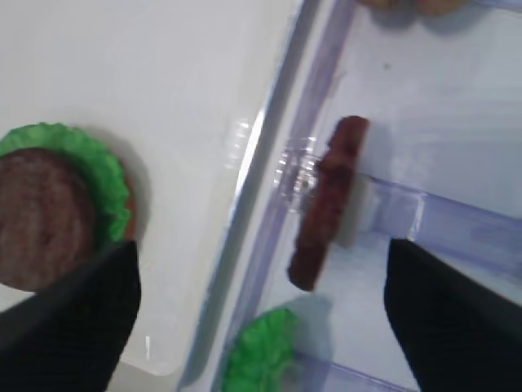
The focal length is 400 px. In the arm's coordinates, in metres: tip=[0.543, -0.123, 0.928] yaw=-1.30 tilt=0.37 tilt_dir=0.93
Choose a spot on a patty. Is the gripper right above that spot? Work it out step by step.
Patty: pixel (47, 216)
Spot straight below the gripper: (310, 203)
Offset right in the picture ≈ -0.155 m
Offset up in the picture ≈ -0.007 m
Picture right, in the arm's axes = (cos(yaw), sin(yaw)) = (cos(-1.30), sin(-1.30)) = (0.267, -0.964)
Picture up, in the arm's axes = (-sin(yaw), cos(yaw)) = (0.964, 0.267)
Move = offset right * picture right + offset up * picture up = -0.155 * (0.267, -0.964) + (-0.007) * (0.964, 0.267) = (-0.048, 0.148) m
Goal = tip + move = (0.543, -0.123) + (-0.048, 0.148) = (0.495, 0.025) m
Length of the move = sqrt((-0.048)^2 + 0.148^2) = 0.156 m
Lined up (within 0.02 m)? 0.156 >= 0.02, so no
